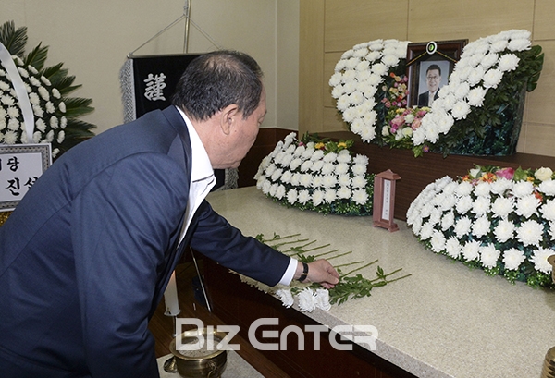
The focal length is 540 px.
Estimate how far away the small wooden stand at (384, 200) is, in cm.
255.1
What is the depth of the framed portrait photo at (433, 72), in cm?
258.0
